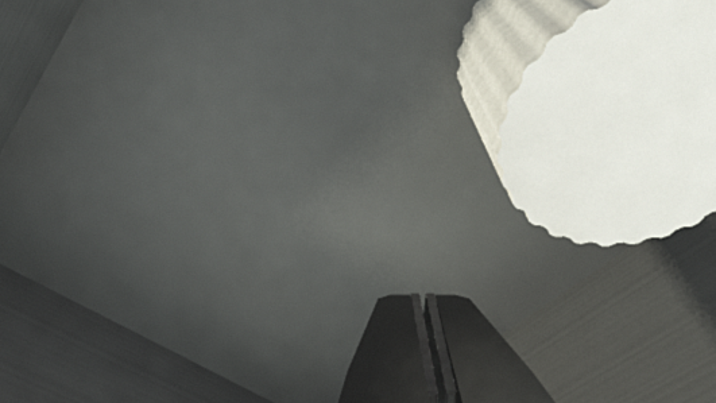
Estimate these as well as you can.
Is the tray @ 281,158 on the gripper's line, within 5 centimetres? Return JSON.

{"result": true}

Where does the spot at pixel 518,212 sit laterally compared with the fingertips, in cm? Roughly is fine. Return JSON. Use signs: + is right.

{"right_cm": 2}

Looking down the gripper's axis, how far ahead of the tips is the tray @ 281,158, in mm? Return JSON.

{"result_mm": 20}

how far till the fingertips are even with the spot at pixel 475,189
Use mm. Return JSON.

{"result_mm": 20}

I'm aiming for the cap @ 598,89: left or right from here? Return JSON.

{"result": "right"}

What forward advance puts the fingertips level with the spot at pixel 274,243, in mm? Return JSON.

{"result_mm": 21}

